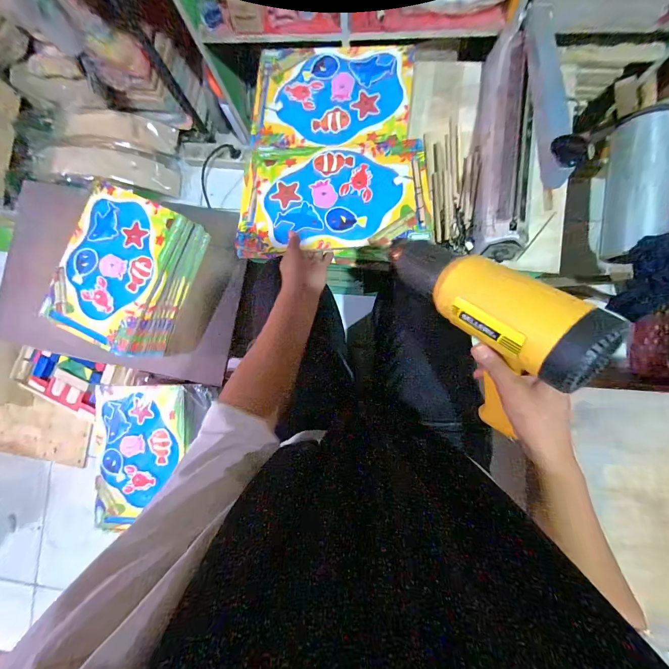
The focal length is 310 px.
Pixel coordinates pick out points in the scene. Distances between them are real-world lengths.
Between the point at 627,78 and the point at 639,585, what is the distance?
35.92 inches

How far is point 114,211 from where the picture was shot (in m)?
0.639

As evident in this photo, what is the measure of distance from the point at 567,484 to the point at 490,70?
2.293 ft

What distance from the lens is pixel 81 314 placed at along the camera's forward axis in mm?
638

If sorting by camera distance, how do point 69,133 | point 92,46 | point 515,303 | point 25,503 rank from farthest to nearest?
1. point 25,503
2. point 69,133
3. point 92,46
4. point 515,303

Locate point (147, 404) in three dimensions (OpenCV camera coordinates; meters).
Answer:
(-0.417, 0.158, 0.697)

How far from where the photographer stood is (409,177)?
0.555 m

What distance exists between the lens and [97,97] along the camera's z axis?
83.7 centimetres

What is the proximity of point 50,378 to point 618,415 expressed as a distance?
1433mm

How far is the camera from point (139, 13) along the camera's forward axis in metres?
0.750

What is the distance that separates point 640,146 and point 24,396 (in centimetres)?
175.4

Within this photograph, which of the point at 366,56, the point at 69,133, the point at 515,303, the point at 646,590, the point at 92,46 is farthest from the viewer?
the point at 69,133

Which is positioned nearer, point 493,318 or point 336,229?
point 493,318

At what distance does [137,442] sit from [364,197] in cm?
70.7

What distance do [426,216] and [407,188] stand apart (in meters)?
0.061

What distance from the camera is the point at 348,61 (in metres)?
0.606

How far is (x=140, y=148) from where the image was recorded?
88.7 centimetres

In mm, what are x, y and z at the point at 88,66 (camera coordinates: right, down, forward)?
(-612, -666, 776)

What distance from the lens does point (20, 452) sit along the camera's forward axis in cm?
102.2

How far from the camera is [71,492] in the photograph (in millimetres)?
979

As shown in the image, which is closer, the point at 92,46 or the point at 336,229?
the point at 336,229

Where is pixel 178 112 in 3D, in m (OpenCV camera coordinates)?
(-0.457, -0.651, 0.914)

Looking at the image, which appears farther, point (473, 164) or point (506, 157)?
point (473, 164)
